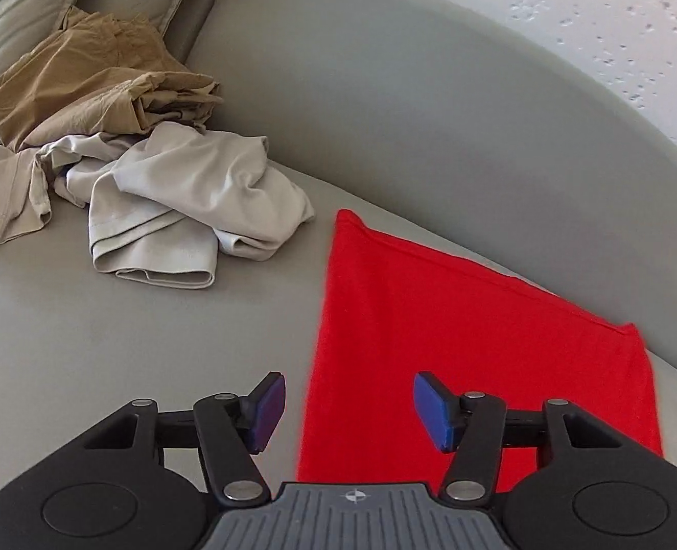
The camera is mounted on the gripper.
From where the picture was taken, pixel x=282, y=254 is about 31.2 cm away.
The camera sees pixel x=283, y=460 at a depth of 19.6 cm.
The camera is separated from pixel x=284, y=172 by 41.5 cm.
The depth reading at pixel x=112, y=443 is 7.4 cm.
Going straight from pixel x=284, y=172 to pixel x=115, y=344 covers 27.1 cm.
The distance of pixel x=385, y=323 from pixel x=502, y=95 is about 29.4 cm.
